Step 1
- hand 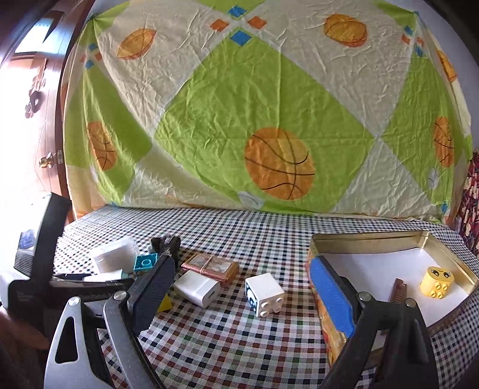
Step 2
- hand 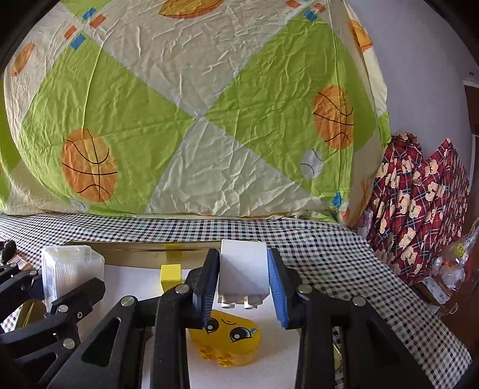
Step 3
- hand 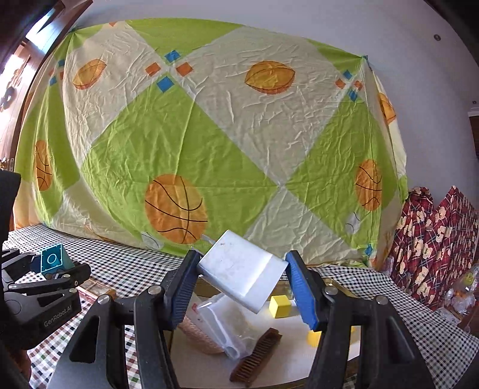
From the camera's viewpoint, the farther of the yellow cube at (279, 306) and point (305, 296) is the yellow cube at (279, 306).
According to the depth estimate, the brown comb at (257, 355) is 6.1 in from the camera.
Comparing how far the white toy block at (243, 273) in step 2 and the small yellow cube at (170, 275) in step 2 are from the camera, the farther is the small yellow cube.
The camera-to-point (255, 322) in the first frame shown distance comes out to 6.8 in.
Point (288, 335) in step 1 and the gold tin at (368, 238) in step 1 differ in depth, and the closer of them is point (288, 335) in step 1.
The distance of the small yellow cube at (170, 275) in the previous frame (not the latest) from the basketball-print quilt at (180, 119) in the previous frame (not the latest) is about 10.3 in.
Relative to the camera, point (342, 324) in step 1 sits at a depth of 2.5 in.
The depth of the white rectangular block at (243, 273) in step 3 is 4.1 in.
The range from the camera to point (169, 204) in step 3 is 15.7 in.
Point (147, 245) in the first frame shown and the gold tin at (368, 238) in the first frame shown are 15.9 in apart.
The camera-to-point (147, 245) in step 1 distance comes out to 12.6 in.
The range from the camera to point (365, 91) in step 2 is 14.4 in.
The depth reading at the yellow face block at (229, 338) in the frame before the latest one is 4.7 in.
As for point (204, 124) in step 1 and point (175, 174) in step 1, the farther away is point (175, 174) in step 1.
